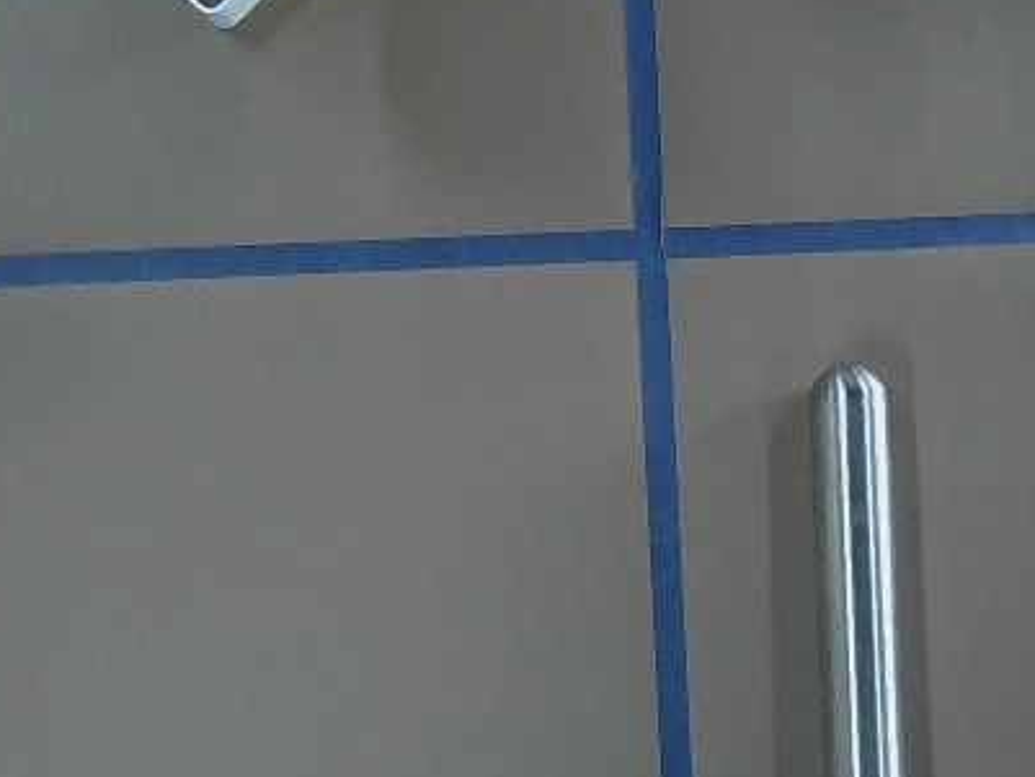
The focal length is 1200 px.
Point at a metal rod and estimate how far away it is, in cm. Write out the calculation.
Location: (850, 398)
Edge pixels: (824, 657), (896, 654)
Size in the image = √((896 − 824)² + (657 − 654)²) = 72 px
True size ≈ 2.2 cm
Depth = focal length × true size ÷ size in the image = 1200 × 2.2 ÷ 72 = 36.7 cm
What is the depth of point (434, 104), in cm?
37.3
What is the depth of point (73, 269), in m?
0.367
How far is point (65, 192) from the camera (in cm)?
36.7
